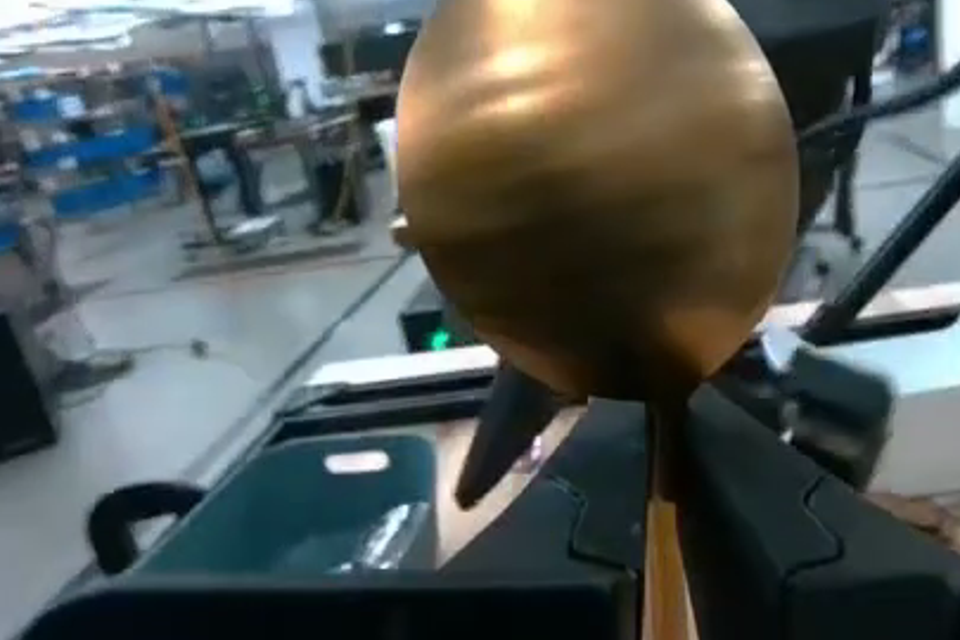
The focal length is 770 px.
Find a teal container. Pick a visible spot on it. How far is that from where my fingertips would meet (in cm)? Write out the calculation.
Where the fingertips would meet: pixel (663, 415), depth ≈ 11.0 cm
Teal container: pixel (311, 513), depth ≈ 57.3 cm
Forward = object depth - fingertip depth = 57.3 - 11.0 = 46.3 cm
Right of the fingertips ≈ -22.0 cm
Down from the fingertips ≈ 15.5 cm
Distance = sqrt(forward^2 + right^2 + down^2) = sqrt(46.3^2 + (-22.0)^2 + 15.5^2) = 53.6 cm
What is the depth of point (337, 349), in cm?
353.6
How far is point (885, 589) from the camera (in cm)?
4.6
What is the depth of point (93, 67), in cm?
492.4
